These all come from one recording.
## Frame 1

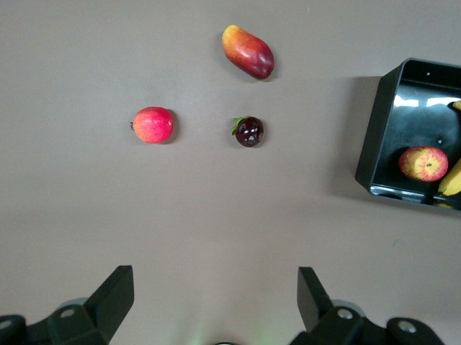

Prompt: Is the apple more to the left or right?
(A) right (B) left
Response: (A) right

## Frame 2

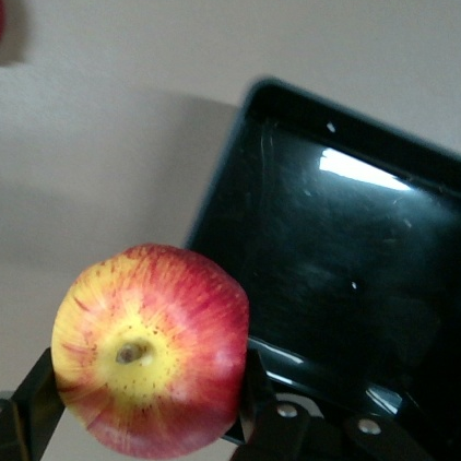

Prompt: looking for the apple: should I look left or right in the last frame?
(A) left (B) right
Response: (A) left

